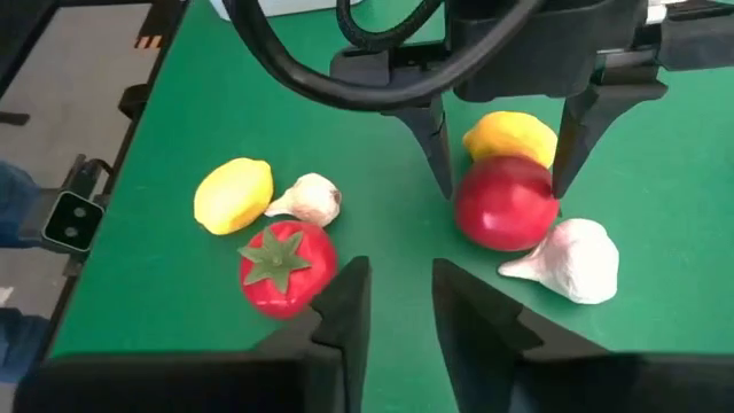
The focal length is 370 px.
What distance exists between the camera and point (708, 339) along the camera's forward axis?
0.792 feet

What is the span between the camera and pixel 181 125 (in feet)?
1.22

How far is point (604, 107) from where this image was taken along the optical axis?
0.588 ft

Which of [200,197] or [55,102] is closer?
[200,197]

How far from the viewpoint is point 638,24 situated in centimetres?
15.1

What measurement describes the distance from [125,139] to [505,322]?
0.43 meters

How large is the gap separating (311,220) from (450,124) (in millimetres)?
152

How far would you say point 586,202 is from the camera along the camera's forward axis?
0.948 ft

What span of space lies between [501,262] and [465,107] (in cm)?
14.7

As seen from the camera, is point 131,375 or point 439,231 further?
point 439,231

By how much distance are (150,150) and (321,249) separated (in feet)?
0.76

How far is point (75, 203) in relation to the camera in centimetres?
31.3

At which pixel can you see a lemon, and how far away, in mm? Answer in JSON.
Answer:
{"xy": [510, 137], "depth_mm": 275}

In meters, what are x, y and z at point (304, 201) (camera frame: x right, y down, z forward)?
(-0.049, -0.007, 0.285)

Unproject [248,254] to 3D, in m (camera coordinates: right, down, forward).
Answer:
(-0.077, 0.028, 0.238)

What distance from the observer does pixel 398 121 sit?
1.124ft

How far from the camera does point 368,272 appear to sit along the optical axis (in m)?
0.10

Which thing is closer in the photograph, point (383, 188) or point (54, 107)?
point (383, 188)
